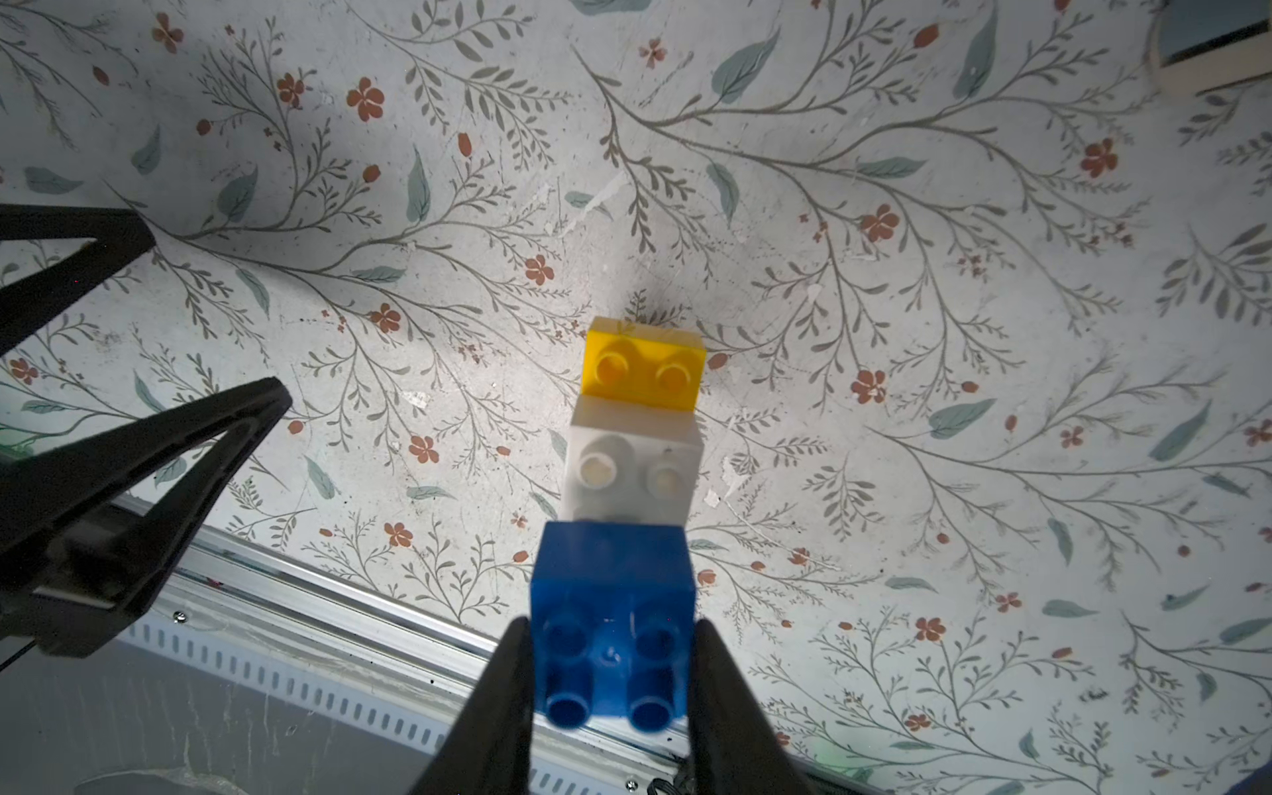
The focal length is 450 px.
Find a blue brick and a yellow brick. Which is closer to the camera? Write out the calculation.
Blue brick: at (612, 579), depth ≈ 8.6 cm
Yellow brick: at (642, 372), depth ≈ 11.8 cm
Comparison: 8.6 < 11.8
Closer to the camera: blue brick
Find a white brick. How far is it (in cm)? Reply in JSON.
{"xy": [632, 469], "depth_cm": 10.7}
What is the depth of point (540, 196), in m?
0.215
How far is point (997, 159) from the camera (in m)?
0.196
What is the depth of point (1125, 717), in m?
0.292
